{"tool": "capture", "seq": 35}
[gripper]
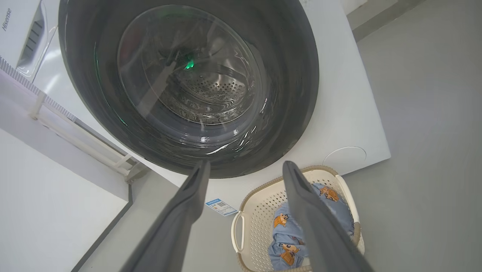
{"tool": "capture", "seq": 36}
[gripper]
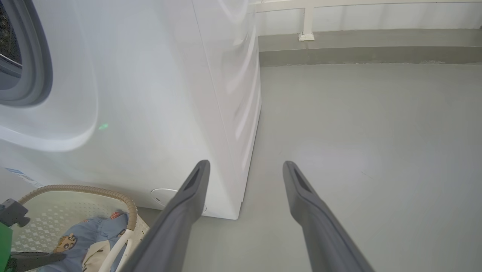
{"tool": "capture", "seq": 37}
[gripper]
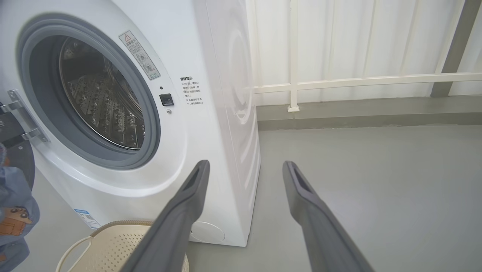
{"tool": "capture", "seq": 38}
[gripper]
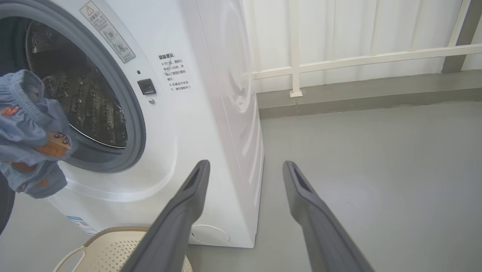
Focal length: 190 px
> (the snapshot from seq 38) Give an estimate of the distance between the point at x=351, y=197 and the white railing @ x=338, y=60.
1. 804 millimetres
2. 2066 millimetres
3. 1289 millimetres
1
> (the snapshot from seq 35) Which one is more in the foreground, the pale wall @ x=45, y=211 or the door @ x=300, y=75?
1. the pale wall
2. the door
2
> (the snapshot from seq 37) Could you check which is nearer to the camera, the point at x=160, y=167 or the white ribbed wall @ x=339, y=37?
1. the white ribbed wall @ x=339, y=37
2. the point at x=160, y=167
2
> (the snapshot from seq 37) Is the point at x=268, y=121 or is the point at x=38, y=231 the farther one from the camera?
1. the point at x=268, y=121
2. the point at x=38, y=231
1
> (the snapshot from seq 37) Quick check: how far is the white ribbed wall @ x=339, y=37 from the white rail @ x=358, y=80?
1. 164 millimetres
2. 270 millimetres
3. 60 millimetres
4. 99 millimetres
2
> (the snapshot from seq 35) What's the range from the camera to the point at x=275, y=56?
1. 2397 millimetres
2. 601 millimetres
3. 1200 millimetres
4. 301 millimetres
4
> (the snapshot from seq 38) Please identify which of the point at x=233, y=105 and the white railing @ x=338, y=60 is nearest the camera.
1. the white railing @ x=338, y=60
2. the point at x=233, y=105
2
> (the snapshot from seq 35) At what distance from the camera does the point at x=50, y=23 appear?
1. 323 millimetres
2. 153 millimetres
1
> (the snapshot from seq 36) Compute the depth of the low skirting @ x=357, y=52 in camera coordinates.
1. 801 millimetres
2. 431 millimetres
1
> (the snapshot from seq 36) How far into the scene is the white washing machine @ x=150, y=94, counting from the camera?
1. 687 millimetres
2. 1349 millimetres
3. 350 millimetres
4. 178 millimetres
4
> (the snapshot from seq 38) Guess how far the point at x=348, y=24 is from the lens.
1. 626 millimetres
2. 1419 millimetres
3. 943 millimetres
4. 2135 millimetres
3
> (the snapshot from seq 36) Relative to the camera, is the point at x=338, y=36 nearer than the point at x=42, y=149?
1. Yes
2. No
2
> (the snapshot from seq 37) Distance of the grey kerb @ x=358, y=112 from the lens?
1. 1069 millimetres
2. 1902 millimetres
1
